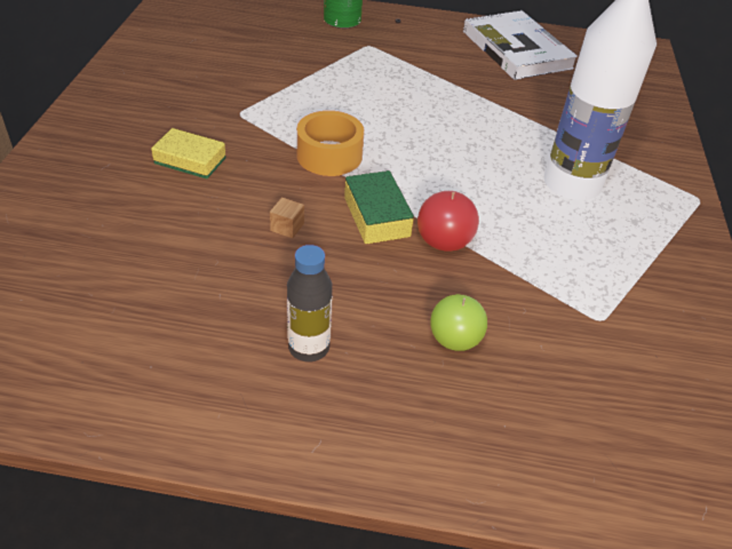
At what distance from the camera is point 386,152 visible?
110.6 cm

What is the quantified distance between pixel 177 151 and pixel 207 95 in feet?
0.658

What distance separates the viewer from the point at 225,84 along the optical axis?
121.7cm

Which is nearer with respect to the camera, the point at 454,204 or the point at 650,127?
the point at 454,204

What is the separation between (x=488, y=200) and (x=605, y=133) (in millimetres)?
182

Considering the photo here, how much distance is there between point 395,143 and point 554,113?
0.296m

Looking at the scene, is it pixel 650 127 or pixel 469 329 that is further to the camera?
pixel 650 127

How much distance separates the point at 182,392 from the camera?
2.536 ft

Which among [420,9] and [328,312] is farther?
[420,9]

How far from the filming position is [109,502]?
60.04 inches

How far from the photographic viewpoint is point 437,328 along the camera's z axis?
2.661 feet

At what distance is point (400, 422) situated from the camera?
76.4 centimetres

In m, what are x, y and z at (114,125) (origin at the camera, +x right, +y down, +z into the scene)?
(-0.390, -0.232, 1.112)

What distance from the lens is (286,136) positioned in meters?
1.119

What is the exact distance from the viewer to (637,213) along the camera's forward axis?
103.9 cm

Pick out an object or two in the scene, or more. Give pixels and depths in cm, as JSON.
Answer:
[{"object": "book", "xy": [519, 45], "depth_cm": 132.8}, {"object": "bottle", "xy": [309, 305], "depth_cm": 74.6}, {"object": "sponge", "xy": [189, 153], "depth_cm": 102.6}]

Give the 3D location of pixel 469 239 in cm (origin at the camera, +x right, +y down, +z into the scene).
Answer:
(13.4, -4.5, 92.5)

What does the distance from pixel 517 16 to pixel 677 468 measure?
3.193 feet
